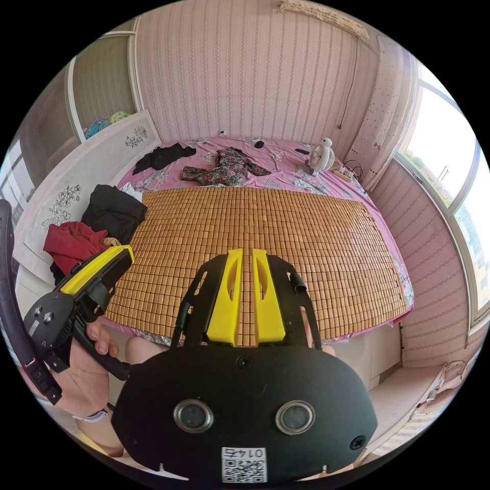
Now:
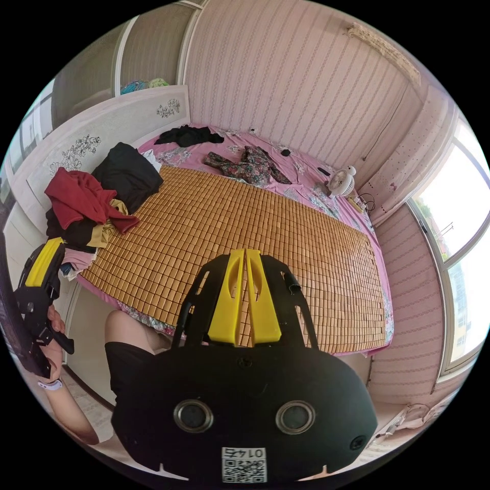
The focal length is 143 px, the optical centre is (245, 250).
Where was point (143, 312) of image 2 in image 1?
[155, 333]
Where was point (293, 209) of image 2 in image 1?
[277, 197]
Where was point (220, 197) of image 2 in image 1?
[202, 207]
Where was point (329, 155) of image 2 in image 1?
[304, 133]
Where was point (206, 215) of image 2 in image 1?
[192, 228]
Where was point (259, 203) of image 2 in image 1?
[241, 203]
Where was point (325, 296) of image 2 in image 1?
[329, 277]
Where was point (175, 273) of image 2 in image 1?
[175, 291]
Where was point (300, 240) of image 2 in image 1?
[290, 227]
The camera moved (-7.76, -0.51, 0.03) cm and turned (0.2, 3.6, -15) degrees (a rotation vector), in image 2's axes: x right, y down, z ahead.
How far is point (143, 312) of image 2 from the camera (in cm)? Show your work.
Same point in image 1: (155, 333)
Lens distortion: too large to triangulate
Depth by eye ≈ 38.6 cm
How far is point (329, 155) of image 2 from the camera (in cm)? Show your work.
Same point in image 1: (304, 133)
Lens distortion: too large to triangulate
Depth by eye ≈ 137.8 cm
